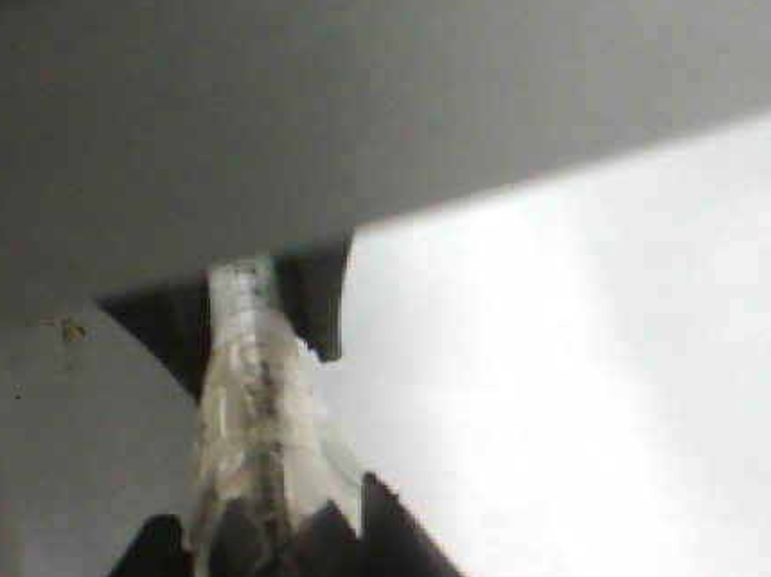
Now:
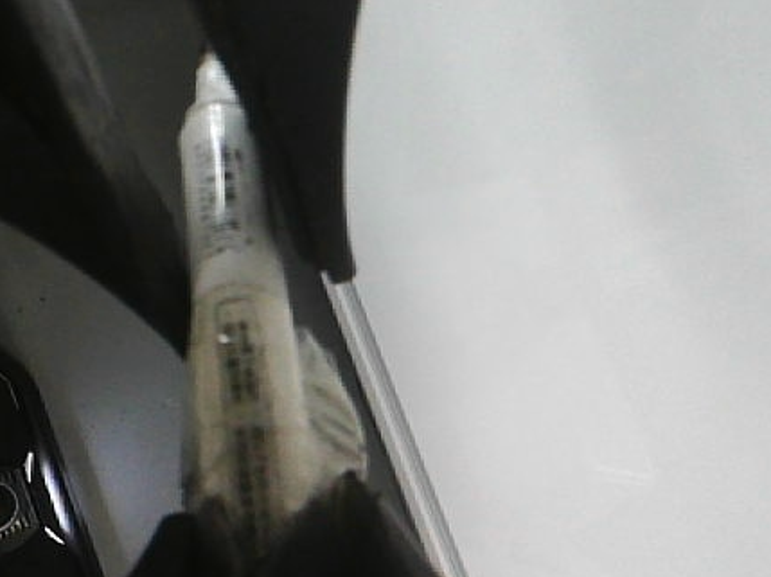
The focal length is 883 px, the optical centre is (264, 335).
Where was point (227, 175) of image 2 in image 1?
moved
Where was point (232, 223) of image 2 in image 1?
moved
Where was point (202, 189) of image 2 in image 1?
moved
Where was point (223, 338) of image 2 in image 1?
moved
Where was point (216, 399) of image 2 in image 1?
moved
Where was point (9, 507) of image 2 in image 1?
out of view
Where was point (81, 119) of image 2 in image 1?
moved
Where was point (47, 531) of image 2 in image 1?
out of view
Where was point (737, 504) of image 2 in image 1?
out of view
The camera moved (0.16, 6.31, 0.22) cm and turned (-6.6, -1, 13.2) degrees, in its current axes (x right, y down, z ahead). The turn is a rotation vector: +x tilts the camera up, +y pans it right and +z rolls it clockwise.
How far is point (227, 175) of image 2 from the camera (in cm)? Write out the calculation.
Same point in image 1: it moved, so can't triangulate
Estimated depth ≈ 14.3 cm
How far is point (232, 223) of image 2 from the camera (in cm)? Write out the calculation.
Same point in image 1: it moved, so can't triangulate
Estimated depth ≈ 13.9 cm
